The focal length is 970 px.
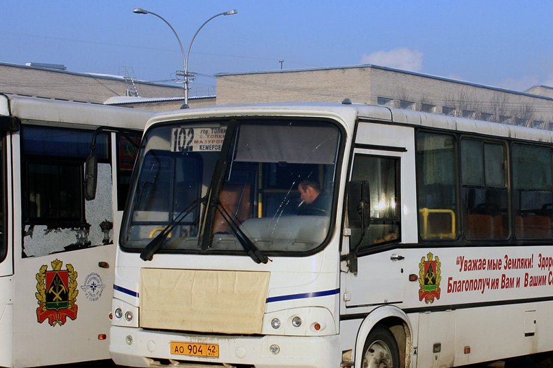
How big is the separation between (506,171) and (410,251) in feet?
7.44

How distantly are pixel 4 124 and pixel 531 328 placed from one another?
6.19 metres

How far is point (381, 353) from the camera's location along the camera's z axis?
28.8 feet

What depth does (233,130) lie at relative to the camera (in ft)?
28.6

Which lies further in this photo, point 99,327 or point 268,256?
point 99,327

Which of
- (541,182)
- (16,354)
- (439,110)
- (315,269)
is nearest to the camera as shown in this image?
(315,269)

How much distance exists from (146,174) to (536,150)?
4.91m

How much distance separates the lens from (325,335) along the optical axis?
7975 mm

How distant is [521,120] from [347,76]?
44.7ft

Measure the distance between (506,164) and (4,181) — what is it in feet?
17.8

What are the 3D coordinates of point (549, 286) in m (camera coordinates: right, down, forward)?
(3.22, 1.21, 11.41)

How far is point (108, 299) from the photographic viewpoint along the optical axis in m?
10.7

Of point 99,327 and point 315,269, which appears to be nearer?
point 315,269

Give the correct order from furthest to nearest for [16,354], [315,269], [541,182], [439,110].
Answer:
1. [439,110]
2. [541,182]
3. [16,354]
4. [315,269]

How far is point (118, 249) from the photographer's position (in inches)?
355

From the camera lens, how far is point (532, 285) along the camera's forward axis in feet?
36.3

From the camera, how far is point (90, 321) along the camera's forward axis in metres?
10.4

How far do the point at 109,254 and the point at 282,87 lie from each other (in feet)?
167

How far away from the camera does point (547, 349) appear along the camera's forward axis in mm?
11334

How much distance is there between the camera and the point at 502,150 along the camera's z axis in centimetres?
1086

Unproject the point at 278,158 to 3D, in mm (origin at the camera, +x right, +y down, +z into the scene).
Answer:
(21, -224, 8491)

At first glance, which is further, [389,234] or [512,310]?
[512,310]

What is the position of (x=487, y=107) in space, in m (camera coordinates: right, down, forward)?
(13.48, -4.87, 61.74)
